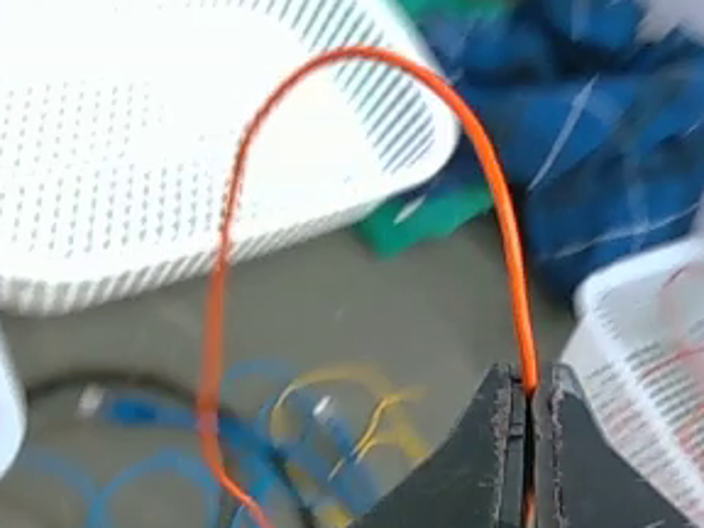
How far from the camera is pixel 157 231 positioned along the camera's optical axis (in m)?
0.657

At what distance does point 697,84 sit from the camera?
0.756m

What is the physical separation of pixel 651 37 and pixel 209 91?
42.0 cm

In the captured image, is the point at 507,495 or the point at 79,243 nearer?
the point at 507,495

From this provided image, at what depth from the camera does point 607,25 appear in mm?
791

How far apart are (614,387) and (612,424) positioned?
35mm

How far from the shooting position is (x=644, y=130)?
728 mm

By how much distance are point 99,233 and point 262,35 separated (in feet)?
0.747

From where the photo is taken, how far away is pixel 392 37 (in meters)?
0.726

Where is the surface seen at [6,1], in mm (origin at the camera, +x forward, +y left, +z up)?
(658, 218, 169)

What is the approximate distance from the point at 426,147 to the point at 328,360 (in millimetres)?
166

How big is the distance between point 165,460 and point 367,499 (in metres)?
0.131

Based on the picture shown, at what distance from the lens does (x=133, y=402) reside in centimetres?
57.8

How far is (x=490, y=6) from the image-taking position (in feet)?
2.638

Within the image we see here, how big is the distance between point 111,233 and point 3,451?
22.6cm

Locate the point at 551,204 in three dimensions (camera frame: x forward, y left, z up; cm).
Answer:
(78.1, -16.6, 5.0)

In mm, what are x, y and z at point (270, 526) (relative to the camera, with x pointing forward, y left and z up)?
(588, 47, -157)

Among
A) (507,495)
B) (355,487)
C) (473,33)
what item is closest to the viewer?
(507,495)

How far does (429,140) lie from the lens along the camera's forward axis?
2.263ft

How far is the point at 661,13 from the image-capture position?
2.849ft

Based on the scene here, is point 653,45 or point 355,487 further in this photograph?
point 653,45

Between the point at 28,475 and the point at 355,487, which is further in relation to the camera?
the point at 355,487

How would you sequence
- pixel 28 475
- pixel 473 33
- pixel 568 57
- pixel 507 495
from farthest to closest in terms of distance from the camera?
pixel 568 57
pixel 473 33
pixel 28 475
pixel 507 495
